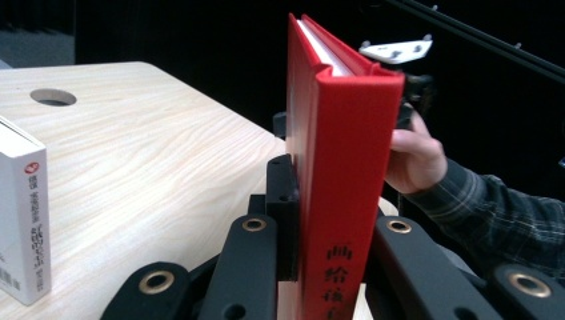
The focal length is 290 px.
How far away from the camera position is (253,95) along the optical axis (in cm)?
137.5

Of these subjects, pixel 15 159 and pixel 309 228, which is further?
pixel 15 159

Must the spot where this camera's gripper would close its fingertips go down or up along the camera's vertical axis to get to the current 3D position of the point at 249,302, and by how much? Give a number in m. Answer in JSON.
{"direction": "down", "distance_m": 0.017}

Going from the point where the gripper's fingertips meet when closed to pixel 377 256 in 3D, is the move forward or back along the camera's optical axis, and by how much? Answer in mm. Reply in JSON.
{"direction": "back", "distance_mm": 44}

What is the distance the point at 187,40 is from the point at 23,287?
147.4 cm

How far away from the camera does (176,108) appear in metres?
0.501

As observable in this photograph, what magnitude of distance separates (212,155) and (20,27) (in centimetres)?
233.3

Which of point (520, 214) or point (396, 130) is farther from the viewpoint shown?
point (520, 214)

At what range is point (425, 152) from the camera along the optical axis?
0.285m

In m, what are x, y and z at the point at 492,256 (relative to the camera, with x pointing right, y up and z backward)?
(0.253, -0.116, -0.346)

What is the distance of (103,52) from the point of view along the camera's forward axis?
1380 millimetres

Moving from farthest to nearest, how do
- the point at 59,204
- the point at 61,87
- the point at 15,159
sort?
the point at 61,87 → the point at 59,204 → the point at 15,159

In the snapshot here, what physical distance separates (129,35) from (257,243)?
5.551 feet

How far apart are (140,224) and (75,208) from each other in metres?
0.059

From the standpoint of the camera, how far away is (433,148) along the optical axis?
0.286 m

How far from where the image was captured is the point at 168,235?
0.287 m

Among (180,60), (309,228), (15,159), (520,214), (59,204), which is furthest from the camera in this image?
(180,60)

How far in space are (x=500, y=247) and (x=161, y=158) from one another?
42.9 cm

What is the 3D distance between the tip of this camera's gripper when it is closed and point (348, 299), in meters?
0.051

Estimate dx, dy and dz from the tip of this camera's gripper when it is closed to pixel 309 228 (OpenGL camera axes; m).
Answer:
(-0.004, -0.007, 0.053)

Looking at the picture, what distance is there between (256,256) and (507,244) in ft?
1.270

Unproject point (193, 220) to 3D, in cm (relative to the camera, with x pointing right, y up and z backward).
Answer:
(-9.7, -6.6, -31.6)

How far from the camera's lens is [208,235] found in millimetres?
307

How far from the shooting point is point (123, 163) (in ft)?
1.125

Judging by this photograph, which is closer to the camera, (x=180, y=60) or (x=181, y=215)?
(x=181, y=215)

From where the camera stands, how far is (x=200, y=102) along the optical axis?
562 mm

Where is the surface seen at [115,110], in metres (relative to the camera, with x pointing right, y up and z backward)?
(-0.248, 0.074, -0.426)
